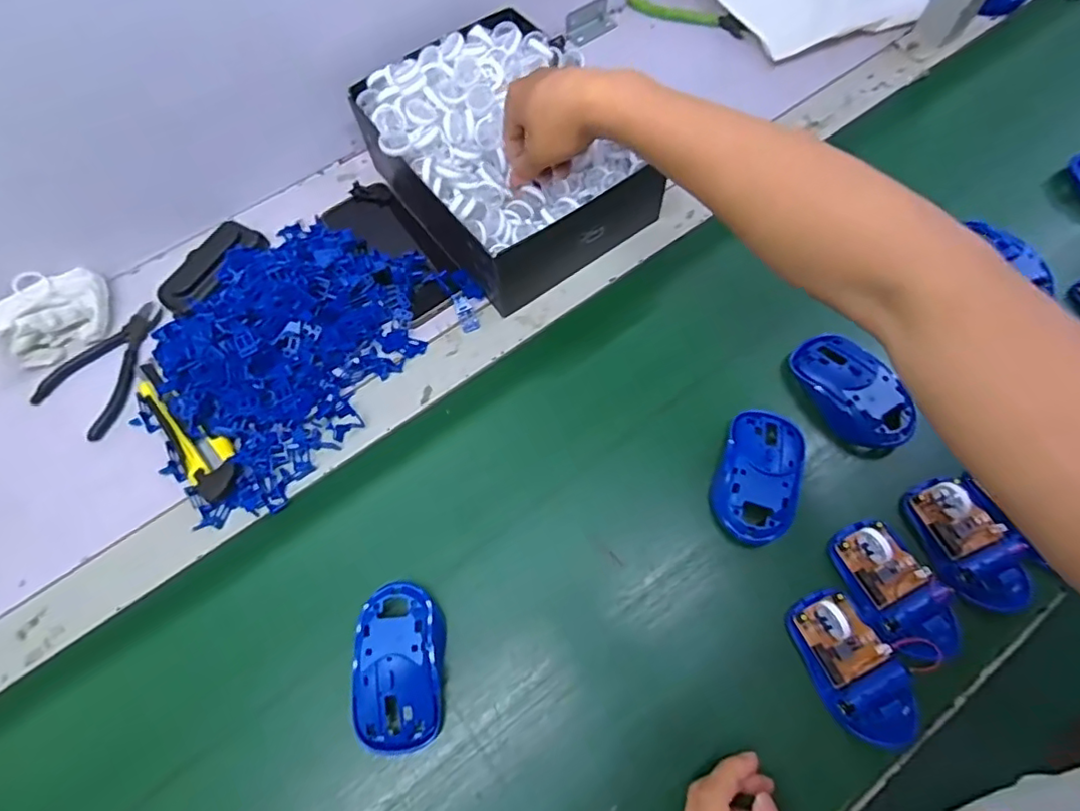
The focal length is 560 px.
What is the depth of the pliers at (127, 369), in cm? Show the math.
Edge pixels: (162, 311), (86, 433)
Real size across the view ≈ 13.0 cm
Size in the image = √((162 − 86)² + (433 − 311)²) = 144 px
Distance from the camera = focal length × real size ÷ size in the image = 560 × 13.0 ÷ 144 = 50.6 cm
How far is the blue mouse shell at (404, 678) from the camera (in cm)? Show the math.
Edge pixels: (401, 580), (396, 754)
Real size across the view ≈ 12.3 cm
Size in the image = √((401 − 396)² + (754 − 580)²) = 174 px
Distance from the camera = focal length × real size ÷ size in the image = 560 × 12.3 ÷ 174 = 39.6 cm
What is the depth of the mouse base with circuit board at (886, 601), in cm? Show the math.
Edge pixels: (836, 533), (957, 655)
Real size across the view ≈ 12.3 cm
Size in the image = √((957 − 836)² + (655 − 533)²) = 172 px
Distance from the camera = focal length × real size ÷ size in the image = 560 × 12.3 ÷ 172 = 40.0 cm
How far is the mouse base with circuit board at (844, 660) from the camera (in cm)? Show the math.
Edge pixels: (799, 601), (911, 744)
Real size across the view ≈ 12.6 cm
Size in the image = √((911 − 799)² + (744 − 601)²) = 182 px
Distance from the camera = focal length × real size ÷ size in the image = 560 × 12.6 ÷ 182 = 38.8 cm
